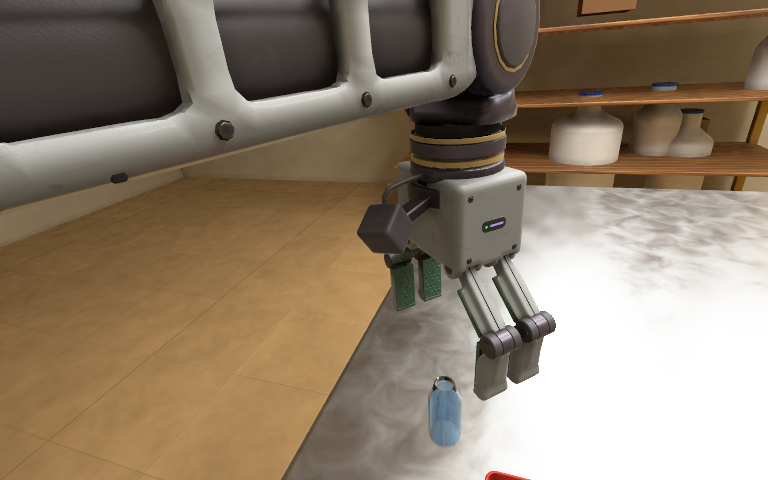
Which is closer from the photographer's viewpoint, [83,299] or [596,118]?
[83,299]

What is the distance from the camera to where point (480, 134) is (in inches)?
9.32

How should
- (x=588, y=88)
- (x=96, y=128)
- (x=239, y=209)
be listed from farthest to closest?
(x=239, y=209) > (x=588, y=88) > (x=96, y=128)

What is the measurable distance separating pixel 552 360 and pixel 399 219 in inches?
16.10

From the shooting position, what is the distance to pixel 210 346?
2.014 metres

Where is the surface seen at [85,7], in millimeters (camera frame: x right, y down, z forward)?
(-72, -56, 95)

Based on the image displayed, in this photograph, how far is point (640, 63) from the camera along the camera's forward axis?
10.559ft

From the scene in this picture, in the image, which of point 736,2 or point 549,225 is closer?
point 549,225

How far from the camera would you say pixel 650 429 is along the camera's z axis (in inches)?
16.72

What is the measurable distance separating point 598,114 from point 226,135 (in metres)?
3.206

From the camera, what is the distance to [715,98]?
7.615ft

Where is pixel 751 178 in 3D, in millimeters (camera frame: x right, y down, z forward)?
(3116, -521, 3313)

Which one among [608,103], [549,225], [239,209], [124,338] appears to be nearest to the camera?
[549,225]

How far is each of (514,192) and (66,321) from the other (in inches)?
114.17

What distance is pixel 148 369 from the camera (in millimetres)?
1890

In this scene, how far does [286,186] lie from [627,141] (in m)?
3.482

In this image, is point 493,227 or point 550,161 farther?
point 550,161

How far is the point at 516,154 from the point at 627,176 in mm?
1208

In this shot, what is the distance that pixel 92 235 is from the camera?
3.562 metres

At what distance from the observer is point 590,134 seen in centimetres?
272.0

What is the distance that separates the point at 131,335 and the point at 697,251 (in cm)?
248.3

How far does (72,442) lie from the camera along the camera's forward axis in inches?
60.60

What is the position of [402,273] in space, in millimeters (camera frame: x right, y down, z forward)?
(17, 31, 357)
